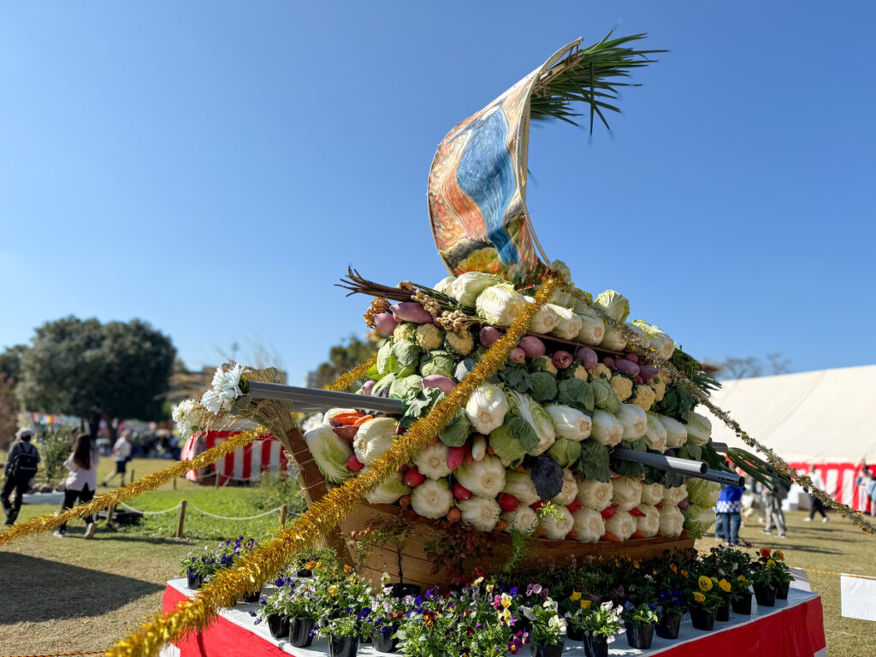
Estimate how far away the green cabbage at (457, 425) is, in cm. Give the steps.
Endpoints: (464, 408), (439, 438)
Physical size ≈ 27.6 cm
Size in pixels = √((464 - 439)² + (438 - 408)²) = 39 px
Focal length ≈ 580 px
Distance = focal length · physical size / size in pixels = 580 · 27.6 / 39 = 410.5 cm
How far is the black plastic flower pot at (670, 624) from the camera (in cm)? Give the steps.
Endpoints: (655, 627), (680, 627)
Physical size ≈ 17.8 cm
Size in pixels = 680 - 655 = 25 px
Distance = focal length · physical size / size in pixels = 580 · 17.8 / 25 = 413.0 cm
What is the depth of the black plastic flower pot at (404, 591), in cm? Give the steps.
Endpoints: (390, 590), (421, 590)
Physical size ≈ 21.0 cm
Size in pixels = 421 - 390 = 31 px
Distance = focal length · physical size / size in pixels = 580 · 21.0 / 31 = 392.9 cm
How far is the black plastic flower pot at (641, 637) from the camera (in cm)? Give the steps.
Endpoints: (625, 632), (654, 632)
Physical size ≈ 18.9 cm
Size in pixels = 654 - 625 = 29 px
Distance = focal length · physical size / size in pixels = 580 · 18.9 / 29 = 378.0 cm
